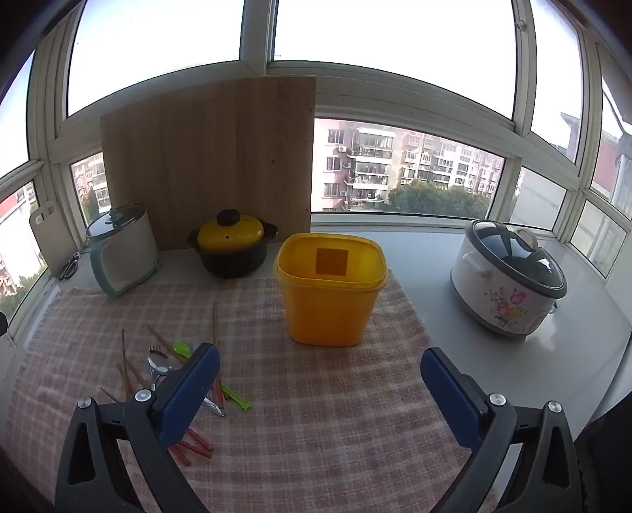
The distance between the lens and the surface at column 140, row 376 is twenty-nine centimetres.
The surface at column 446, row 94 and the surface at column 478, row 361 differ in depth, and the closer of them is the surface at column 478, row 361.
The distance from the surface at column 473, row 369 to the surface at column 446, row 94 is seventy-two centimetres.
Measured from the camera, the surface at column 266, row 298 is forty-five centimetres away.
